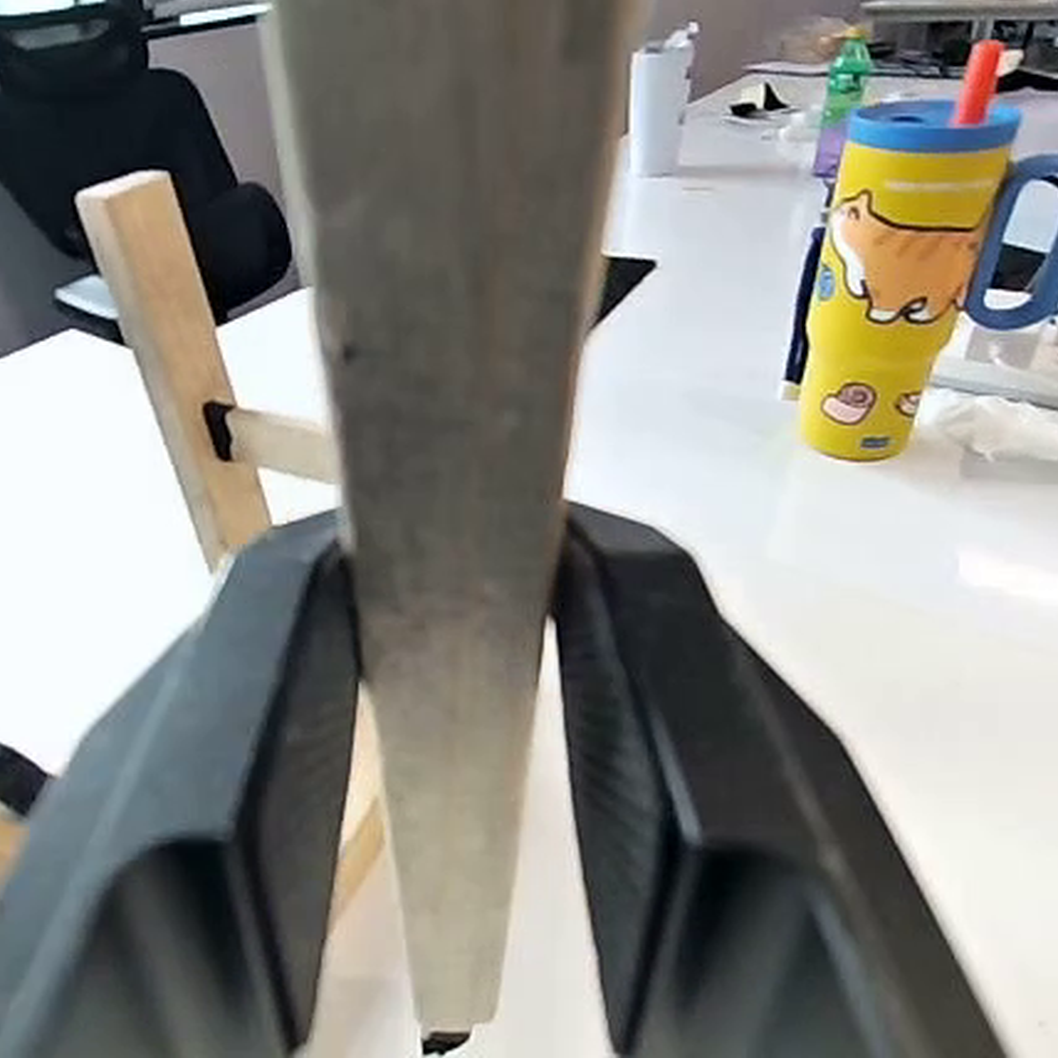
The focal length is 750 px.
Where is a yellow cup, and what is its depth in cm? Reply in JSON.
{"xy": [928, 186], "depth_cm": 40.1}
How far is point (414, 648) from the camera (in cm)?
9.1
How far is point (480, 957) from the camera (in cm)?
14.6
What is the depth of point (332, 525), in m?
0.087
